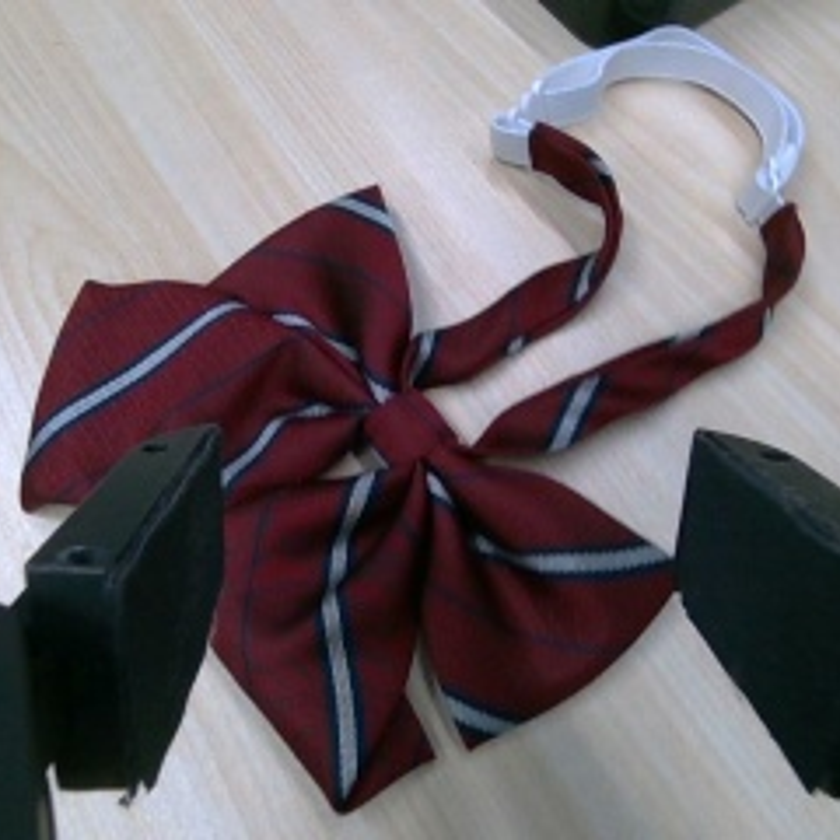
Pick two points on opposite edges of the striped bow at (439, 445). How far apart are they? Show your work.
Real size ≈ 12.9 cm
Endpoints: (351, 193), (534, 714)
Apparent size = √((534 - 351)² + (714 - 193)²) = 552 px
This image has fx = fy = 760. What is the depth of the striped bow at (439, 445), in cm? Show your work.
Distance from the camera = focal length × real size / apparent size = 760 × 12.9 / 552 = 17.8 cm
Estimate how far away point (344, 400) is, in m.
0.17
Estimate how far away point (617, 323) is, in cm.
18.9
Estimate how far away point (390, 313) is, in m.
0.18
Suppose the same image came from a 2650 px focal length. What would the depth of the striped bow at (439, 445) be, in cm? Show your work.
Distance from the camera = focal length × real size / apparent size = 2650 × 12.9 / 552 = 61.9 cm
